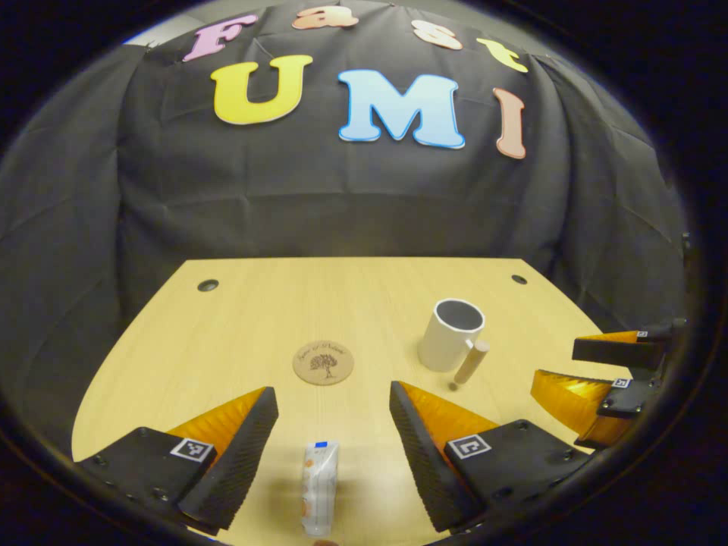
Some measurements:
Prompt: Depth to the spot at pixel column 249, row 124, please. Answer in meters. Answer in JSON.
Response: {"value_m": 0.589}

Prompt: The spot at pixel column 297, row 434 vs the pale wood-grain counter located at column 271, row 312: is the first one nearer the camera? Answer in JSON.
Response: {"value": true}

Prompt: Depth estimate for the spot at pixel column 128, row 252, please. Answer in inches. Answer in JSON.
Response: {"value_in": 26.4}

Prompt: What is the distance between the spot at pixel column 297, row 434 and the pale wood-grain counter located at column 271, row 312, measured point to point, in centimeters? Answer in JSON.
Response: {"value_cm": 32.0}

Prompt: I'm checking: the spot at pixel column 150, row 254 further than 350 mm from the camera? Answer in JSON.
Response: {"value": true}

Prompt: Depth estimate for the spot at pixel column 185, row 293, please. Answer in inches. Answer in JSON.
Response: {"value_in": 20.6}

